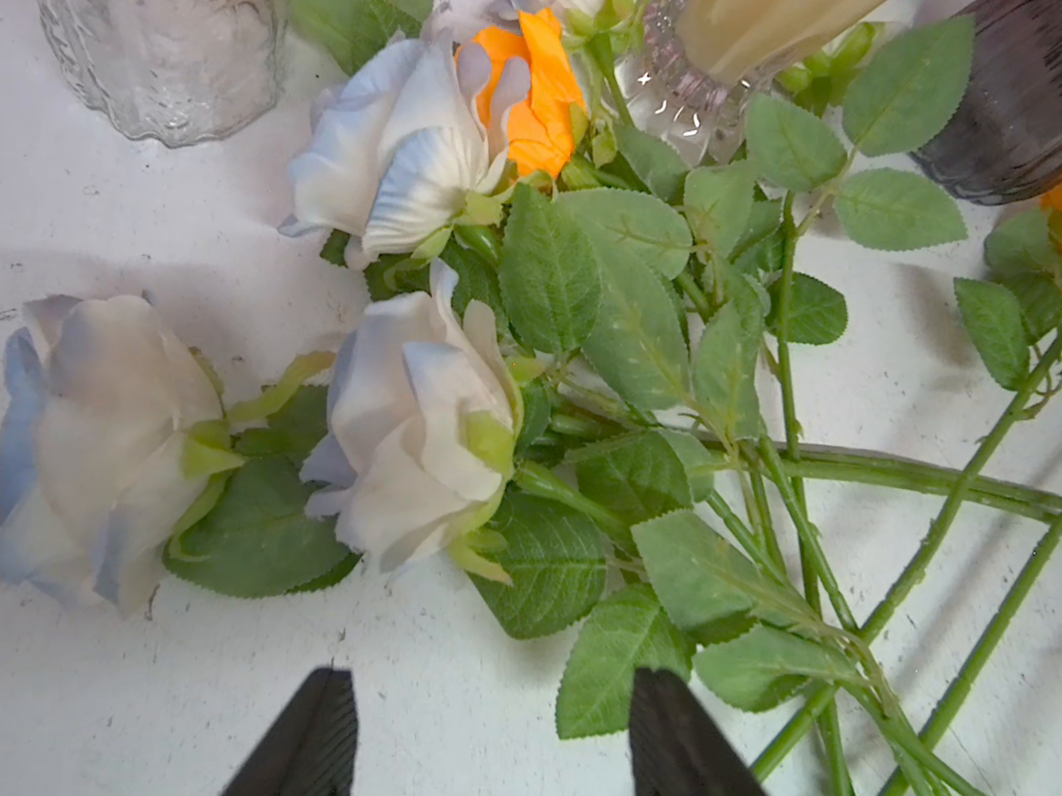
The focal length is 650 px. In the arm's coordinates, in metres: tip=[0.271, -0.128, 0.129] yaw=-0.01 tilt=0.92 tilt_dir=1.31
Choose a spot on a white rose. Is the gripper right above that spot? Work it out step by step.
White rose: pixel (92, 487)
Where the gripper would land: (366, 676)
Error right in the image ~ -0.072 m
Error up in the image ~ 0.039 m
Image right, in the arm's axes = (cos(yaw), sin(yaw)) = (cos(-0.01), sin(-0.01)) = (1.000, -0.010)
Image up, in the arm's axes = (-sin(yaw), cos(yaw)) = (0.010, 1.000)
Move = error right * image right + error up * image up = -0.072 * (1.000, -0.010) + 0.039 * (0.010, 1.000) = (-0.072, 0.040) m
New position = tip + move = (0.271, -0.128) + (-0.072, 0.040) = (0.199, -0.088) m
Distance to move = sqrt((-0.072)**2 + 0.040**2) = 0.082 m
Lined up (within 0.02 m)? 0.082 >= 0.02, so no
